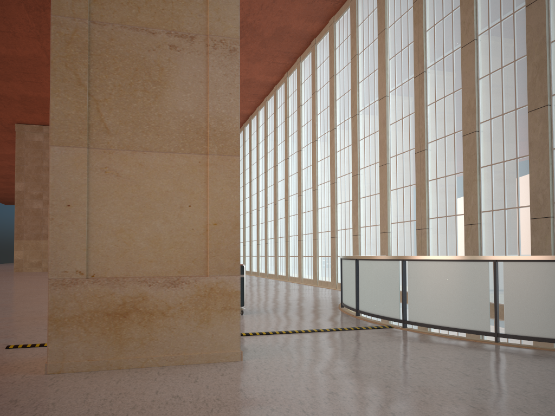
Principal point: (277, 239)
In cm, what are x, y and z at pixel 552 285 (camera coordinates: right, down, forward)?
(518, 87, 904)

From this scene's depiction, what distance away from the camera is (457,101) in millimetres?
19385

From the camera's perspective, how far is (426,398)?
598 centimetres

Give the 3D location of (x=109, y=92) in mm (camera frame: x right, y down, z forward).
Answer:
(-2715, -2382, 7763)

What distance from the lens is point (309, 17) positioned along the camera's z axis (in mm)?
31367

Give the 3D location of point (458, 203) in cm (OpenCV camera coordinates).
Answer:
(728, -143, 1926)

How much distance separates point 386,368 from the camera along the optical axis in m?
7.62

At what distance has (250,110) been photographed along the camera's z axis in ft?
168

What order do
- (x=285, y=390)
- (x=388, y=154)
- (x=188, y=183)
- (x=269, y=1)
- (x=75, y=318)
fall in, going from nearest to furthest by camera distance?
(x=285, y=390) < (x=75, y=318) < (x=188, y=183) < (x=388, y=154) < (x=269, y=1)

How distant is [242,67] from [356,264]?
99.1 ft

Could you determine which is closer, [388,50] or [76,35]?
[76,35]

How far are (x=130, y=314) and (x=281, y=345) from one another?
3.21 meters

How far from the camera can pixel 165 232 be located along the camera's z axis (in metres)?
7.94

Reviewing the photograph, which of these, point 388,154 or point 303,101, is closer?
point 388,154

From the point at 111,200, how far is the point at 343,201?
915 inches

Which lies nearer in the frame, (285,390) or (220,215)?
(285,390)

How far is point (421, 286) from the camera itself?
11.1 metres

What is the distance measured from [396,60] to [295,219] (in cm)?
1711

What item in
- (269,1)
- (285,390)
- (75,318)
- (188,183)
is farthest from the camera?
(269,1)

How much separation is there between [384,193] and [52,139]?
19.5 metres

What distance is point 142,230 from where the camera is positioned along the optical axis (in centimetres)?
784

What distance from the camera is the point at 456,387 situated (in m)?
6.51

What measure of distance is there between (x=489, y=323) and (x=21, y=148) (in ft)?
194
